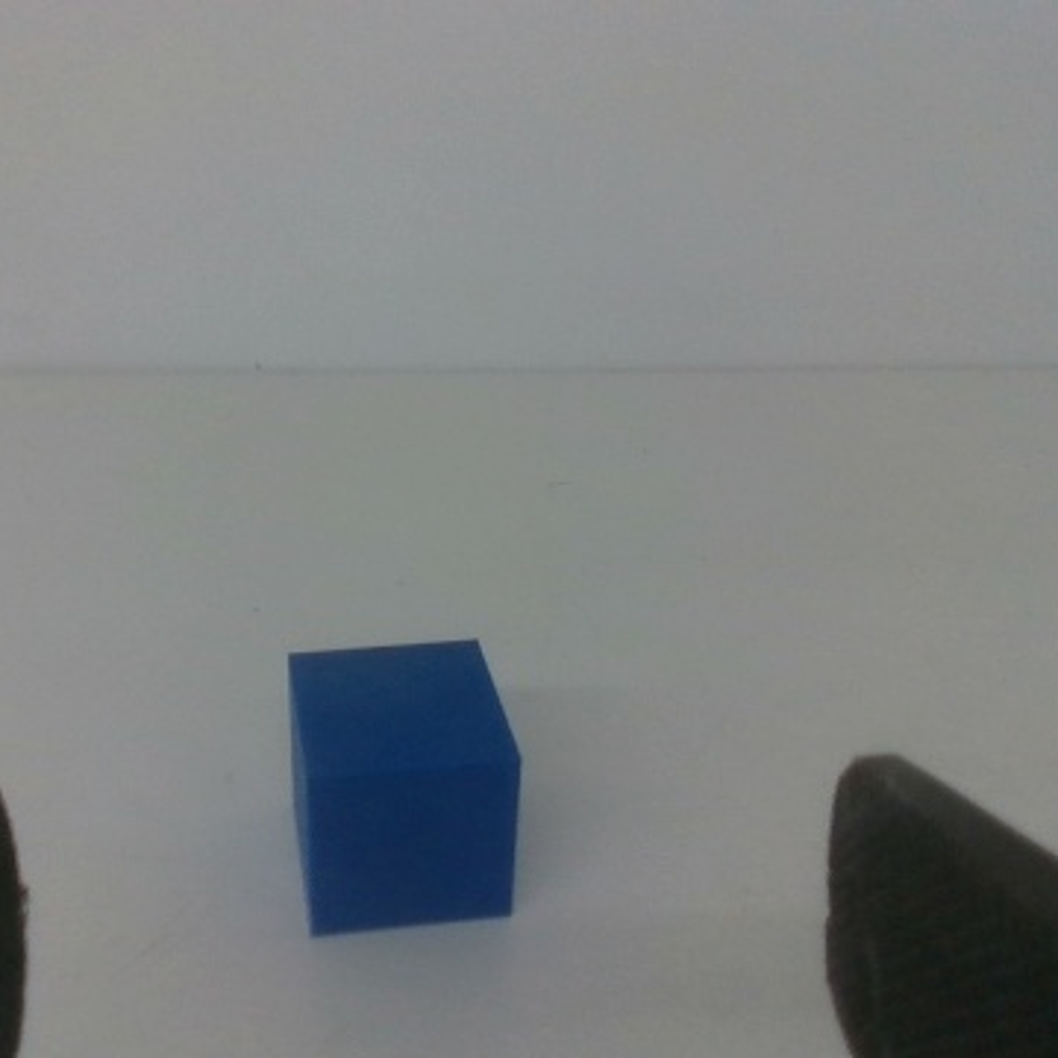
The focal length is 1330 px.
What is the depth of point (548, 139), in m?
0.589
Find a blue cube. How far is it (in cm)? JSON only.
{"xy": [404, 750], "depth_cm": 31.2}
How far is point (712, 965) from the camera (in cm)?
32.5
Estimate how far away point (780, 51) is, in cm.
57.2
